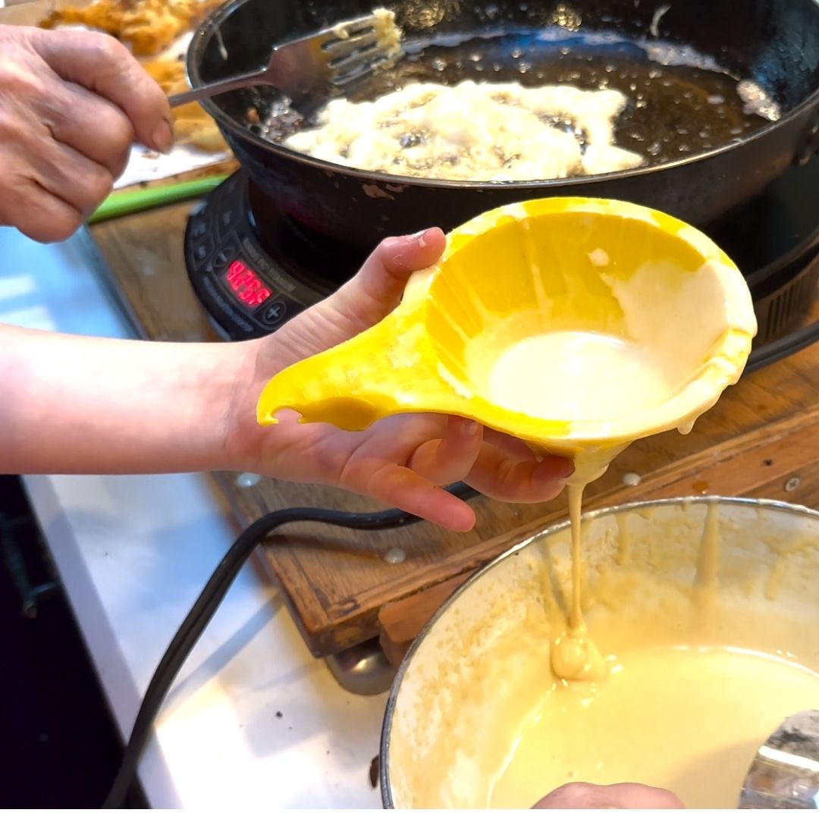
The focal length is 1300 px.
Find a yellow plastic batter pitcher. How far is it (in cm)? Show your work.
Position in the image: (548, 333)
Edge pixels: (265, 386), (748, 299)
Apparent span = sqrt((748 - 265)**2 + (386 - 299)**2) = 491 px
Physical span ~ 16.9 cm
Depth = focal length * physical span / apparent span = 1300 * 16.9 / 491 = 44.7 cm
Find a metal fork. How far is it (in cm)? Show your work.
Position in the image: (315, 61)
Edge pixels: (171, 103), (399, 36)
Apparent span = sqrt((399 - 171)**2 + (103 - 36)**2) = 238 px
Physical span ~ 13.1 cm
Depth = focal length * physical span / apparent span = 1300 * 13.1 / 238 = 71.6 cm
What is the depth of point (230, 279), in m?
0.607
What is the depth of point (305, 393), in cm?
41.1
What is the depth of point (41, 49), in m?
0.612
